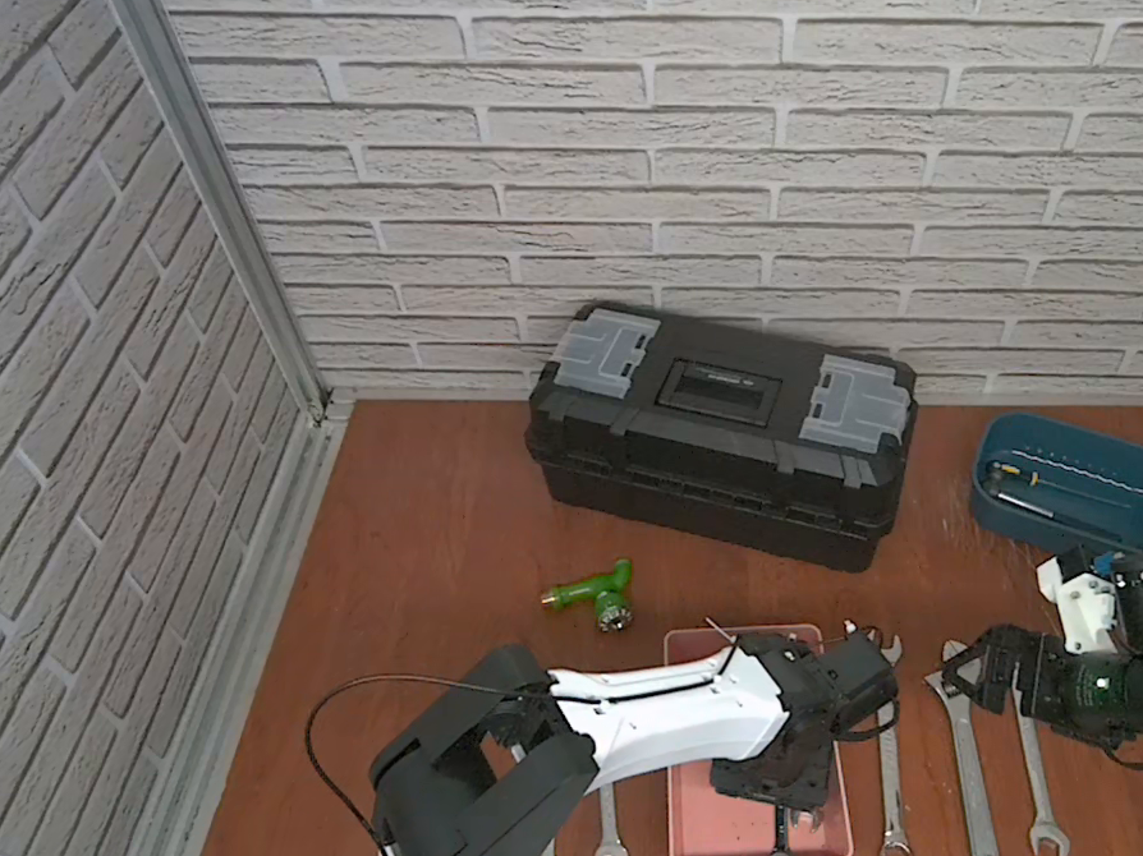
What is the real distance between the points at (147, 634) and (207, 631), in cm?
12.8
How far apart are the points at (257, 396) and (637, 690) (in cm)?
81.0
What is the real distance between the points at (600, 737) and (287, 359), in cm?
87.6
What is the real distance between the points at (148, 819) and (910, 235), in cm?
102.3
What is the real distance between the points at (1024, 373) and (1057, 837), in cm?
61.6
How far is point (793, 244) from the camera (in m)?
1.089
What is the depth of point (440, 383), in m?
1.260
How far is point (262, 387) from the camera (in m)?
1.152
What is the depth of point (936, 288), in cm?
113.7
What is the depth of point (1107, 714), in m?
0.657
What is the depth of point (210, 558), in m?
1.035
